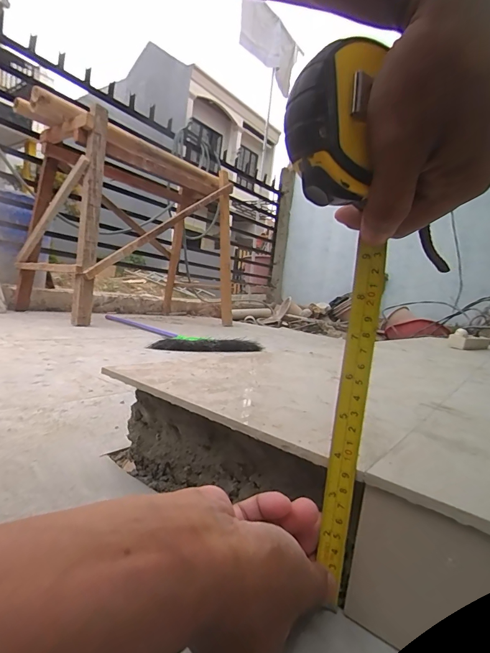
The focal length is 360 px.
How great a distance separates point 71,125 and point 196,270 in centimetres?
117.8

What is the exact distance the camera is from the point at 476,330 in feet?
4.974

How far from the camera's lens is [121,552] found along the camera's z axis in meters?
0.127

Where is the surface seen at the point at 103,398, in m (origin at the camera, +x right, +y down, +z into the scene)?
(-0.238, 0.121, 0.605)

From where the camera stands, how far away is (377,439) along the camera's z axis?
11.40 inches

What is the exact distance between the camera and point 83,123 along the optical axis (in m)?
1.473

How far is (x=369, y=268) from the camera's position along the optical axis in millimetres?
225

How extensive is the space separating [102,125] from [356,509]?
67.34 inches

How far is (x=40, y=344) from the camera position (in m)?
1.014

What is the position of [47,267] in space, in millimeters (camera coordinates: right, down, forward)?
(-839, -250, 1528)

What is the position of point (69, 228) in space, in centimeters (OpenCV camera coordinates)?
(-109.5, -61.0, 224.1)

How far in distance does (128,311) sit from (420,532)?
2232 millimetres

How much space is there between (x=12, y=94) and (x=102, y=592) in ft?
7.527

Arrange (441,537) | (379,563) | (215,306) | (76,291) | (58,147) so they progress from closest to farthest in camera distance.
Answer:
(441,537), (379,563), (76,291), (58,147), (215,306)

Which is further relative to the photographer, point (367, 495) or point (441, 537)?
point (367, 495)

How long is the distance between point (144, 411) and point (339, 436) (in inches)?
9.23

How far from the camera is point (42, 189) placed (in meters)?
1.654

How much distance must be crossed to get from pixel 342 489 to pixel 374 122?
21.3cm

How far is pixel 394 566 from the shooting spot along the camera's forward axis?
0.711 feet

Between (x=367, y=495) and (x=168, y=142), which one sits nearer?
(x=367, y=495)

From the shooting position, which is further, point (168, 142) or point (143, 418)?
point (168, 142)

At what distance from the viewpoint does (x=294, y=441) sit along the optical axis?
0.260 metres

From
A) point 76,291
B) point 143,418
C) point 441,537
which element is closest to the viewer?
point 441,537
